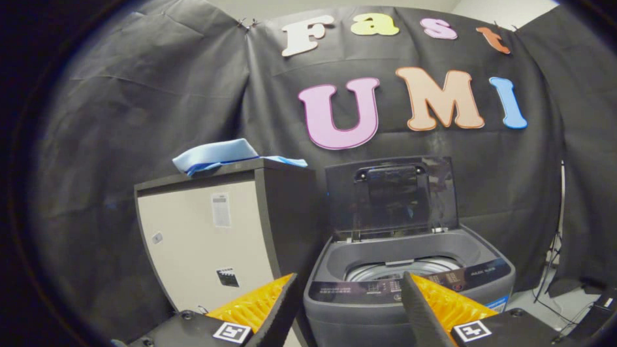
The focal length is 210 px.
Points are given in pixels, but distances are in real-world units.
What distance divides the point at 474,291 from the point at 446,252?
0.825 ft

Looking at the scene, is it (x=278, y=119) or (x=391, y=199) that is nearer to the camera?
(x=391, y=199)

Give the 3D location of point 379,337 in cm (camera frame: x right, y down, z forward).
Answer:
(8.9, 28.1, 21.6)

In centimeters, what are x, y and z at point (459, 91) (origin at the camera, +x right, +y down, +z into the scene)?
(53.9, -38.2, 60.9)

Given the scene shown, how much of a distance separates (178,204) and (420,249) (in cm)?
55.0

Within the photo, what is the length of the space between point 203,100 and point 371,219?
2.522 ft

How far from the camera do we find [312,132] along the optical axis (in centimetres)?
78.7

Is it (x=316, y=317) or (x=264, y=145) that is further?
(x=264, y=145)

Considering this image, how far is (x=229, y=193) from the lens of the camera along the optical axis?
29.6 cm

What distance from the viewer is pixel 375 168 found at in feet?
1.728

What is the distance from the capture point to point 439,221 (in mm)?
466

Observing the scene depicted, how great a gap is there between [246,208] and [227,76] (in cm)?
78.9

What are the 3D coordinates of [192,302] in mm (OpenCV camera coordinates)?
(-276, 296, 331)

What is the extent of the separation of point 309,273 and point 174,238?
0.281 m

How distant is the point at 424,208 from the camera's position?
1.583 feet

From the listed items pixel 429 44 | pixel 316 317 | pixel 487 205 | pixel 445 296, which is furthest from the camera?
pixel 429 44

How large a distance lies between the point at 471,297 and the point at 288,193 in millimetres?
354

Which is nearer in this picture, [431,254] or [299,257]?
[299,257]

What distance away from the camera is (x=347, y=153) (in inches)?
29.27

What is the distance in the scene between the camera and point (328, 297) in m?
0.273

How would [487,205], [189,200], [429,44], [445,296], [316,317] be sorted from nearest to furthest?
[445,296]
[316,317]
[189,200]
[487,205]
[429,44]

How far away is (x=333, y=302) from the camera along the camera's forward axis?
0.844 feet

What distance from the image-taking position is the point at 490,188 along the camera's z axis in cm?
57.3
